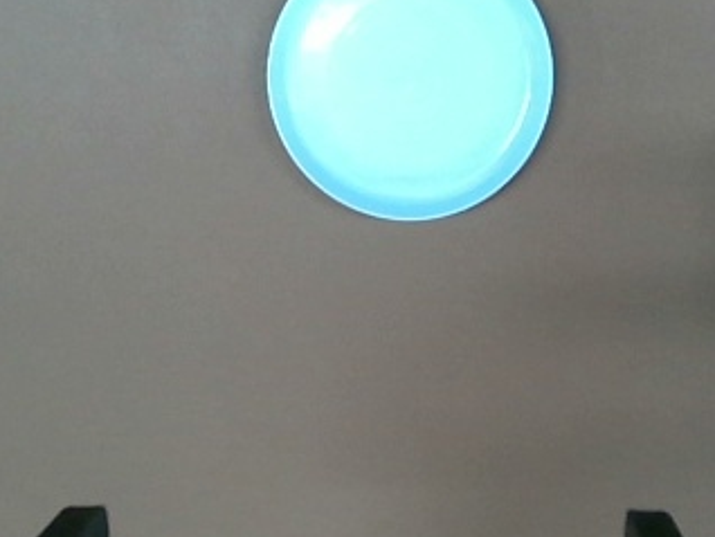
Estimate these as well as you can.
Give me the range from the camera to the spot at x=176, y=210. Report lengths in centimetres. Approximately 61.0 centimetres.
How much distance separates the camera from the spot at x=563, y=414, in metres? It's roughly 0.617 metres from the lens.
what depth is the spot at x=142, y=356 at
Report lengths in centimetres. It's 63.6 centimetres away.
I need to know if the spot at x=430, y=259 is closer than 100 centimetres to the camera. Yes
